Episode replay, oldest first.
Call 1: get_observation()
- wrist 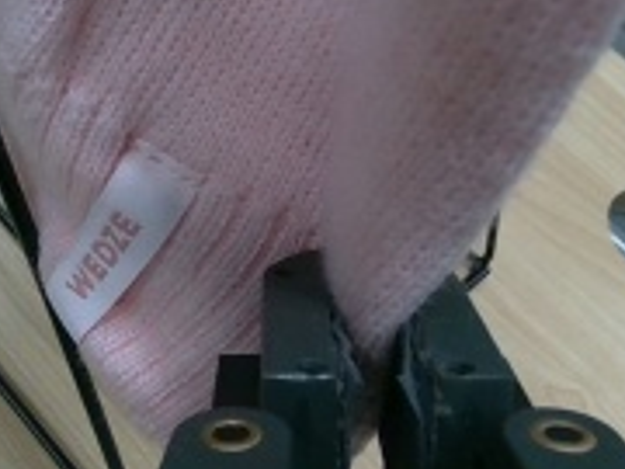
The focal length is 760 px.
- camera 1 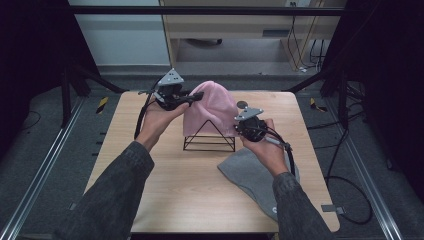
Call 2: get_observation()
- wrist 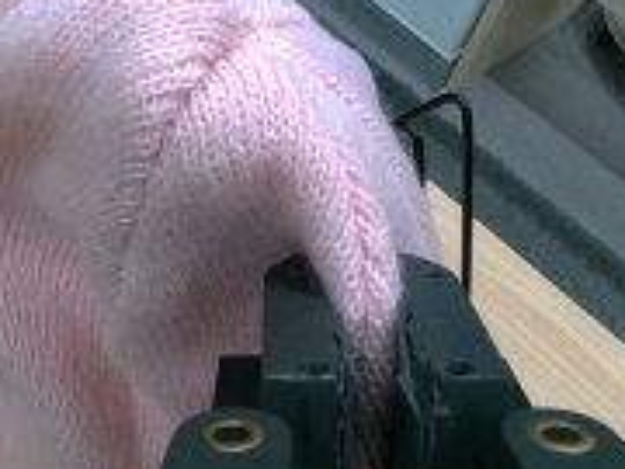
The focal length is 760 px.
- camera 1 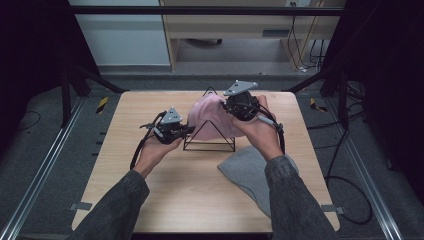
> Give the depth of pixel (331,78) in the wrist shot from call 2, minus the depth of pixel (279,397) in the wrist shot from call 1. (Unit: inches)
1.1 inches
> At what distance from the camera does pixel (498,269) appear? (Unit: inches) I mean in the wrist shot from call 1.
about 11.2 inches
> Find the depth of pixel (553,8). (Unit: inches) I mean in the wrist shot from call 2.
about 66.9 inches
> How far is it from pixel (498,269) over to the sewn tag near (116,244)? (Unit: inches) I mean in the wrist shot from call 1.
about 7.6 inches
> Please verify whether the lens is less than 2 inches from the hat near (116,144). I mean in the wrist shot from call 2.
no
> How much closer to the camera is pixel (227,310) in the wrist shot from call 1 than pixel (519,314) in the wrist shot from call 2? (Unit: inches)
12.2 inches
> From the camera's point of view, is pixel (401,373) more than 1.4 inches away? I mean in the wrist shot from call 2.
yes
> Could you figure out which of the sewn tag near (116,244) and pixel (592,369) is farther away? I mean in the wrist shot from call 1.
pixel (592,369)
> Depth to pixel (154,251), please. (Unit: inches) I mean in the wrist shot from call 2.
about 3.8 inches
